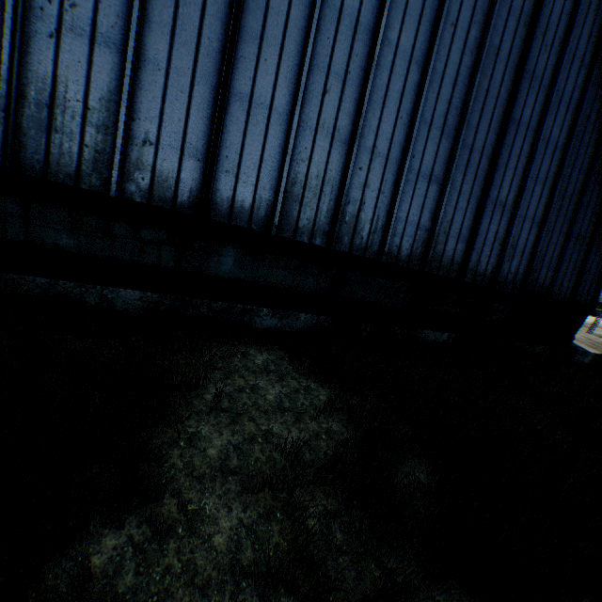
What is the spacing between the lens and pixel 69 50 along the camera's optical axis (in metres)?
4.61

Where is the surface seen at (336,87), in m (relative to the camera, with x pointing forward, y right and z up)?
(6.25, 0.73, 4.45)

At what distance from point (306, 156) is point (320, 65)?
5.74 feet

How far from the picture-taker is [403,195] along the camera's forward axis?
740 cm

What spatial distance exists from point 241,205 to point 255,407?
3.85 metres

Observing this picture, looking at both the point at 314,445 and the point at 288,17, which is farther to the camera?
the point at 288,17

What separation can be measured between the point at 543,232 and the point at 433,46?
6.46m

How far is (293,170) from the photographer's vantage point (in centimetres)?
627

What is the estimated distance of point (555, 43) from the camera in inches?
325

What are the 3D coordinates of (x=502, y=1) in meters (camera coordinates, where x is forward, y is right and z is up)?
(7.35, 4.93, 7.31)

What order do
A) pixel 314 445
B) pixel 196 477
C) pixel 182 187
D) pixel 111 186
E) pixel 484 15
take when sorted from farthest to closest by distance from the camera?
1. pixel 484 15
2. pixel 182 187
3. pixel 111 186
4. pixel 314 445
5. pixel 196 477

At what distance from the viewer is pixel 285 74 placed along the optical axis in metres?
5.84

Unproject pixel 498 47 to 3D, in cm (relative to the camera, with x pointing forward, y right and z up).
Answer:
(757, 496, 638)

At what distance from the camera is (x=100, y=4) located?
15.2ft

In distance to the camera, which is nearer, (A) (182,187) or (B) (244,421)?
(B) (244,421)

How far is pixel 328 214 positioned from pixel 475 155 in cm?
462

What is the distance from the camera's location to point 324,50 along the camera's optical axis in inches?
237

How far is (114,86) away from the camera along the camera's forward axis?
4902 millimetres

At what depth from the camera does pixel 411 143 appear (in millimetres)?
7059

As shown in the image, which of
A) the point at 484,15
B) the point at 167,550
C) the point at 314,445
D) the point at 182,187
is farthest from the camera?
the point at 484,15

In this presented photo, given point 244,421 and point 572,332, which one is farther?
point 572,332

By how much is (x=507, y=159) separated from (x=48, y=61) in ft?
34.1

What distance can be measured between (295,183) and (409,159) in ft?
9.61
